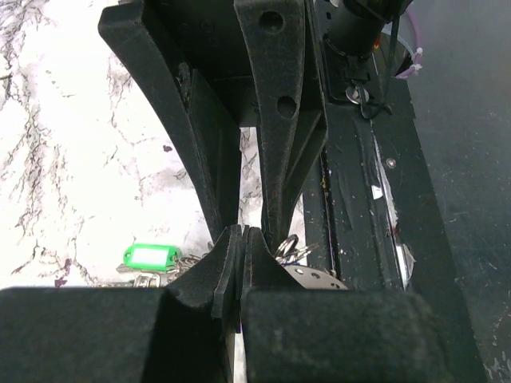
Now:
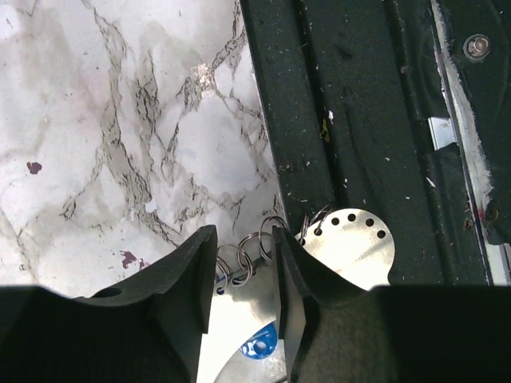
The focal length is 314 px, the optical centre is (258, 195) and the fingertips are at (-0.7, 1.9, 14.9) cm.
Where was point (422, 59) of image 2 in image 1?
[370, 162]
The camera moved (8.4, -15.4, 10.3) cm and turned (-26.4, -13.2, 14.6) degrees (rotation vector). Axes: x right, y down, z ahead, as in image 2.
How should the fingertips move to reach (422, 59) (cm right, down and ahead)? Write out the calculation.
Same point in image 1: (370, 162)
Lens distortion: small
Corrected for the turn = (370, 162) rotated by (26.4, 13.2, -14.6) degrees = (459, -73)
Shift in y = -73 − 59 = -132 px
Pixels from centre = -73 − 195 = -268 px
Depth = (focal length × move down − pixels from centre × move ahead) / shift = (314 × (-15.4) − (-268) × 10.3) / (-132) = (-4835.6 − (-2760.4)) / (-132) = -2075.2 / (-132) = 15.7 cm
Right of the camera ≈ 8.3 cm
Down from the camera ≈ -6.9 cm
Offset = (right, down, depth) − fingertips = (8.3, -6.9, 15.7) − (-0.7, 1.9, 14.9) = (9.0, -8.8, 0.8) cm
Between the fingers? no
